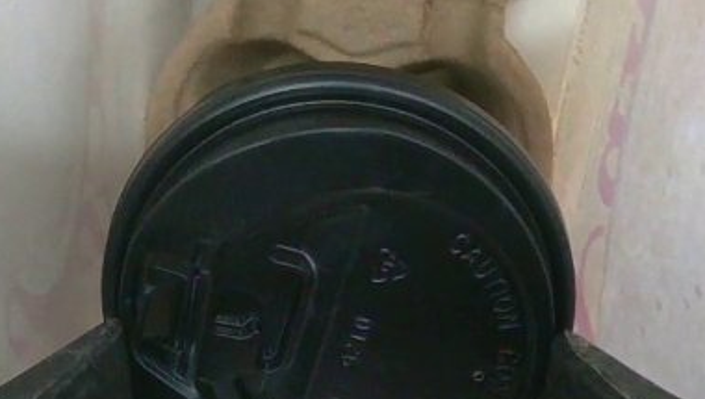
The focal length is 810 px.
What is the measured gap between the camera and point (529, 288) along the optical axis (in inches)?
5.46

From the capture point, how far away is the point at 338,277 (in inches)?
5.46

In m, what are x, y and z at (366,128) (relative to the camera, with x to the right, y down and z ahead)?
(0.002, -0.011, 0.133)

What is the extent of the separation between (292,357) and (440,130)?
4.7 cm

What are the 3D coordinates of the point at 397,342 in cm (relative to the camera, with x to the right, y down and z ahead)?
(0.8, 2.6, 14.2)

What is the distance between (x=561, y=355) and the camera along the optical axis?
131 millimetres

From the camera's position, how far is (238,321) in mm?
139

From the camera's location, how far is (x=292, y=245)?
13.7 centimetres

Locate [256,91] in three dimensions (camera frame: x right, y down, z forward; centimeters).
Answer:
(-1.6, -1.8, 13.9)

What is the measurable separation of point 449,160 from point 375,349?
0.036 metres

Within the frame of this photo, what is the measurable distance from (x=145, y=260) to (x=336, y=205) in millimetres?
34

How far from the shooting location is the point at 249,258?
0.137 m

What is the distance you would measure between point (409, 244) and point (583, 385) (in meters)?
0.037

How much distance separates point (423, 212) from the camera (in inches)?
5.36

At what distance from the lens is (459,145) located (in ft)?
0.451

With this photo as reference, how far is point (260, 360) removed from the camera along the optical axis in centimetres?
14.1
